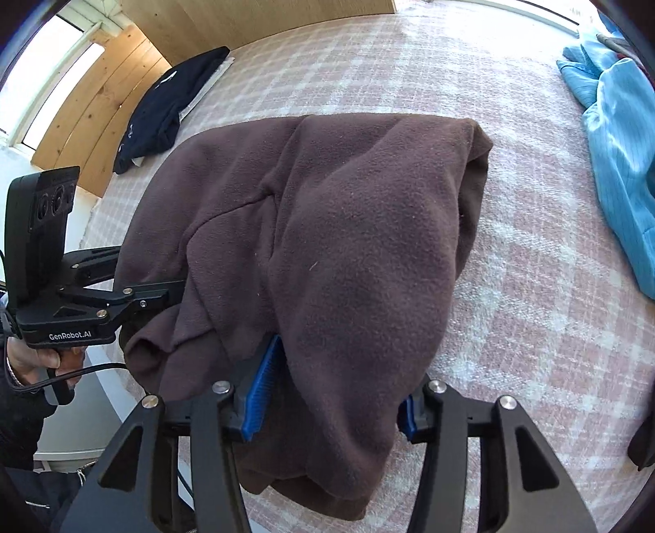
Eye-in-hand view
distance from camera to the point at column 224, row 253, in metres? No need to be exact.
0.13 m.
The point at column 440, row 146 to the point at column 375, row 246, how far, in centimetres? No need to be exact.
5 cm.
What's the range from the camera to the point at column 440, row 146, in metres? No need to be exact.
0.08 m.
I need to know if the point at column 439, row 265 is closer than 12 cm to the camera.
Yes.
